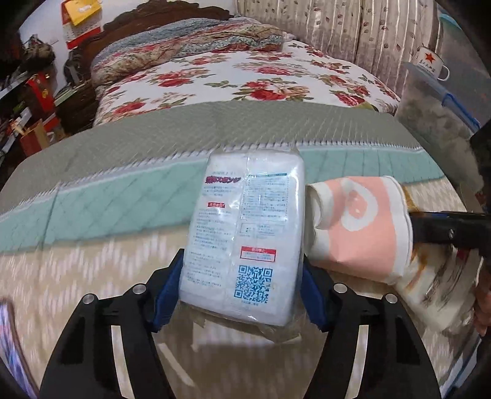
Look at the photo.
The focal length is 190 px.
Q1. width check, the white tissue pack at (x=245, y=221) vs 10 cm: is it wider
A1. No

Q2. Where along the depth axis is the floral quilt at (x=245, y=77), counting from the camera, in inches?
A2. 22.1

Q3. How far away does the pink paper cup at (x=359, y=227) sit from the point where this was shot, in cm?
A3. 10.1

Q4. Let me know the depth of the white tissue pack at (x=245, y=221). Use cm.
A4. 9.4

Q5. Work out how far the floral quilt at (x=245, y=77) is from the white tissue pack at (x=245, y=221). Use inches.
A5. 26.2

